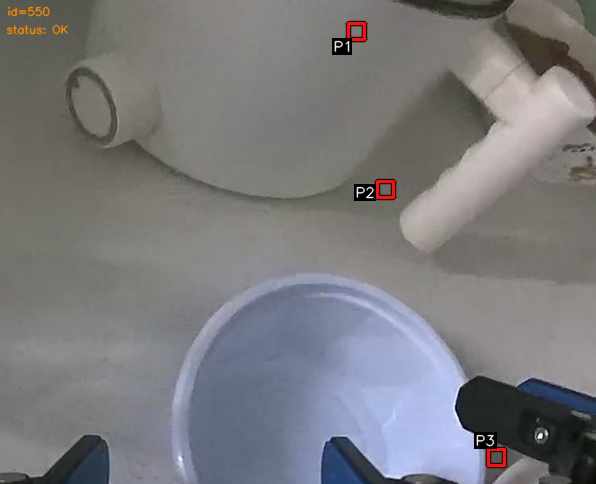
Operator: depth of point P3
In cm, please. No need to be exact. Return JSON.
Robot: {"result_cm": 27}
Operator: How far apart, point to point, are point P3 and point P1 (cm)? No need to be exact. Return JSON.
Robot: {"result_cm": 20}
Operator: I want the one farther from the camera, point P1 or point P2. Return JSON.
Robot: {"result": "point P2"}
